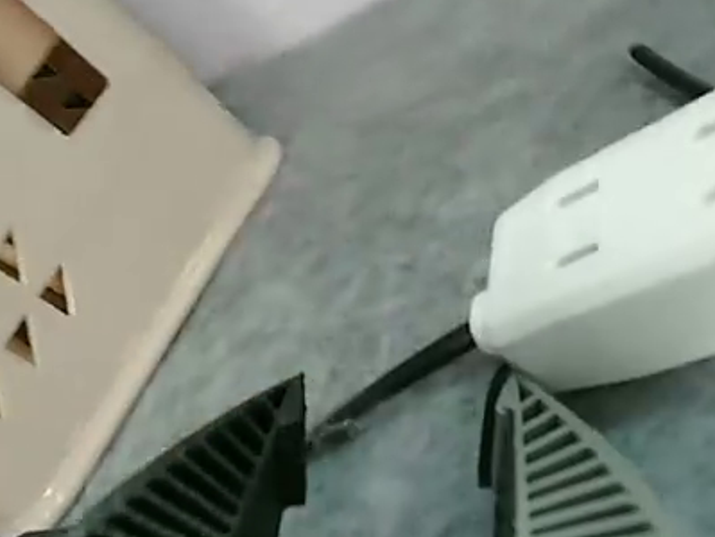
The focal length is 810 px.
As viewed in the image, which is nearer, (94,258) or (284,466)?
(284,466)

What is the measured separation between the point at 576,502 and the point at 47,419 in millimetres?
245

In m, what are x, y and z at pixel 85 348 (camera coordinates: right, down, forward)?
(-0.102, 0.030, 0.303)

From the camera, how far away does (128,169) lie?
12.16 inches

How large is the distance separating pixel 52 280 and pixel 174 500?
217 mm

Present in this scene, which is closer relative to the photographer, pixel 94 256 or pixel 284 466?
pixel 284 466

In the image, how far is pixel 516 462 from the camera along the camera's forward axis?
0.105 m

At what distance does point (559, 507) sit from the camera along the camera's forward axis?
0.096 metres

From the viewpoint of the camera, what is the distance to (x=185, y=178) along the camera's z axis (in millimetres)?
322

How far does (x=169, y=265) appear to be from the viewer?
321 mm

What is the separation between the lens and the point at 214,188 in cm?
32.9

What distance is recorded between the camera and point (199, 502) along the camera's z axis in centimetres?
10.0

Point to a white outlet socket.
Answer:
(681, 230)

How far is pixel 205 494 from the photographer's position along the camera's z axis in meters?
0.104

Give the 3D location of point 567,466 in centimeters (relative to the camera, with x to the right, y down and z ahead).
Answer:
(2.7, 2.5, 10.6)

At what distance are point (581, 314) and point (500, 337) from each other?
1.7 cm

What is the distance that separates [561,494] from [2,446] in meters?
0.246
